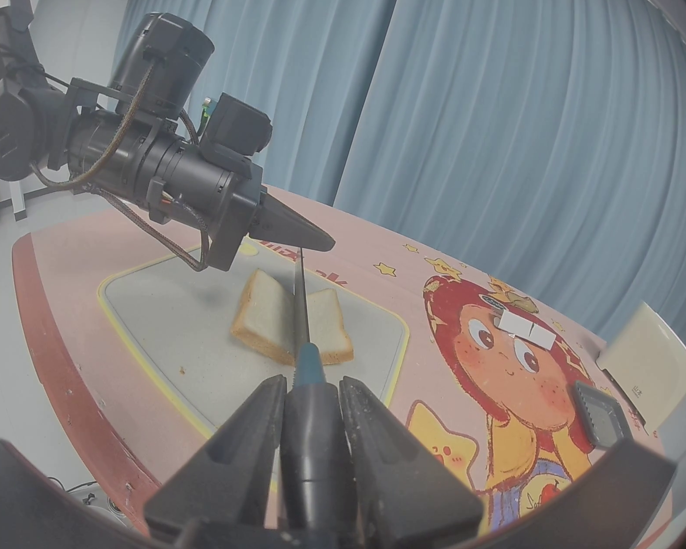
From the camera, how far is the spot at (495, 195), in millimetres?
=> 835 millimetres
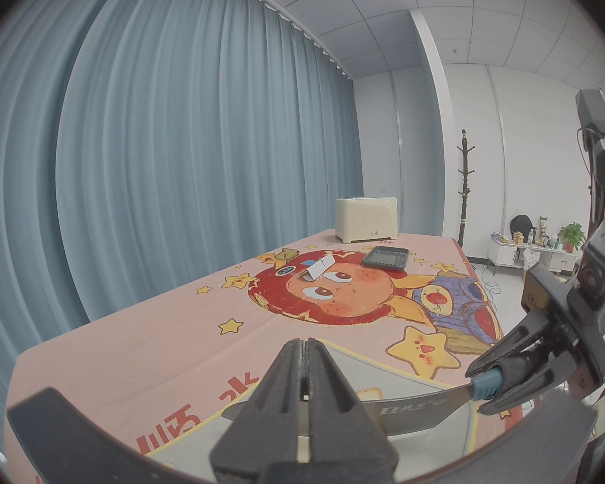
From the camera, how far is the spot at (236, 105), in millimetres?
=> 963 millimetres
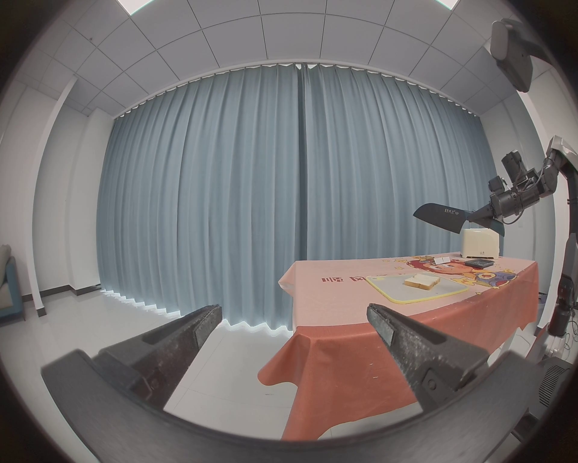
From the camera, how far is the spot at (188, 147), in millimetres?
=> 1331 millimetres
